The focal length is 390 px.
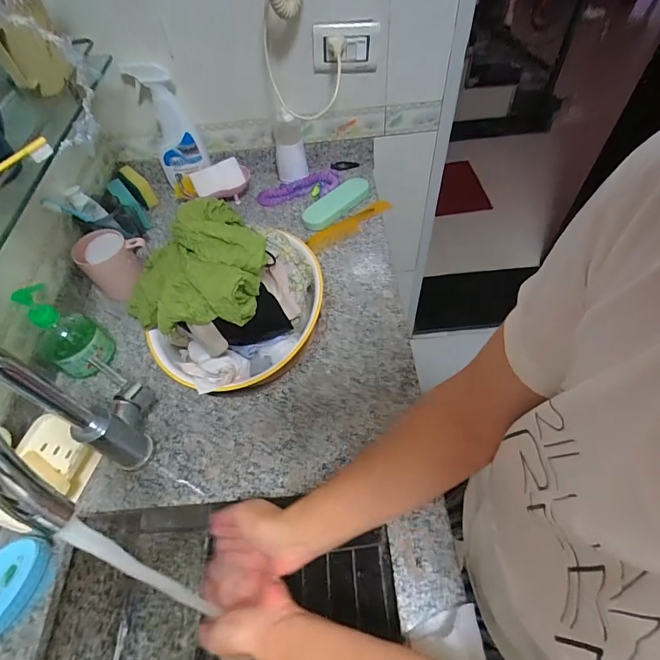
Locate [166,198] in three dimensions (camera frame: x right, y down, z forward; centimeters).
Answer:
(-36.5, -29.4, 86.3)

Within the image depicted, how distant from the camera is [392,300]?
671mm

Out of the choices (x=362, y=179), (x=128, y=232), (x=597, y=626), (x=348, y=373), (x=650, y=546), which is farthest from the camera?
(x=362, y=179)

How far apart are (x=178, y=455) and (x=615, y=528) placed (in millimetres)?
500

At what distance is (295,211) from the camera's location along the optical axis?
82.5 centimetres

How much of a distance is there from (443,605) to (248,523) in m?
0.231

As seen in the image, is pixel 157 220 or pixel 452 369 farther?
pixel 452 369

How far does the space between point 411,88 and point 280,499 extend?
787 millimetres

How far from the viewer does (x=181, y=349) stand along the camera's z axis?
66.7 cm

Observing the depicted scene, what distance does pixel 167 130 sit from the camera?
780mm

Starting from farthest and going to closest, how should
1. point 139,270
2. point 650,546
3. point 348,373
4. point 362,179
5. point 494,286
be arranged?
point 494,286 > point 362,179 > point 139,270 > point 348,373 > point 650,546

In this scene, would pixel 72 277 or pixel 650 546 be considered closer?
pixel 650 546

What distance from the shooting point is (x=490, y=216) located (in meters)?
1.978

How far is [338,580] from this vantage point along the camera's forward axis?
0.516 m

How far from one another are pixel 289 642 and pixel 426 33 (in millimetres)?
886

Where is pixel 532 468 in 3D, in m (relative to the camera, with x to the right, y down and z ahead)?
(0.141, 0.096, 0.272)

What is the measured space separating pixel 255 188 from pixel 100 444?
619mm

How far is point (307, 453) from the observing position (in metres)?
0.533

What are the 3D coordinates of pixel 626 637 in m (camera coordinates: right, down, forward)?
(0.142, 0.147, 0.189)

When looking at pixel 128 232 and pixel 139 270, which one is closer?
pixel 139 270

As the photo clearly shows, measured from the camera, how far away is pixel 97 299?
706 millimetres

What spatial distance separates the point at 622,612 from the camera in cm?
19.6

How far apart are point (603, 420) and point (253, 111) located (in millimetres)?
871
